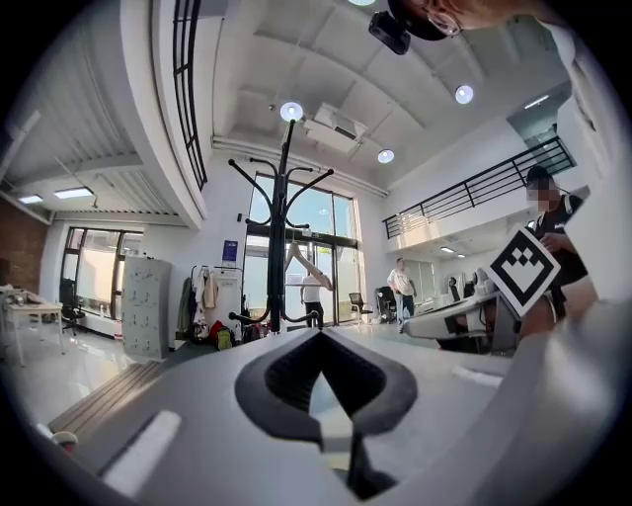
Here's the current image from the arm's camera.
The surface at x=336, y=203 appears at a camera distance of four hundred seventy centimetres.
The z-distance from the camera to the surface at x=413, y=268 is four hundred eighty-eight centimetres.
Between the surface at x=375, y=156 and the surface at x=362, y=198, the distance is one hundred fifty-two centimetres.
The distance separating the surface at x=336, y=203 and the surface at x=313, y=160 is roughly one hundred fifty-one centimetres.
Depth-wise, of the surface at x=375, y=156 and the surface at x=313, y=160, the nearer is the surface at x=313, y=160.
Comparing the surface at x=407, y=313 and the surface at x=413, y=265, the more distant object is the surface at x=413, y=265.
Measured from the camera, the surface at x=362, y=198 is four hundred eighty-eight centimetres away.
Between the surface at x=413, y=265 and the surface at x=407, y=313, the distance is two hundred twenty-four centimetres.
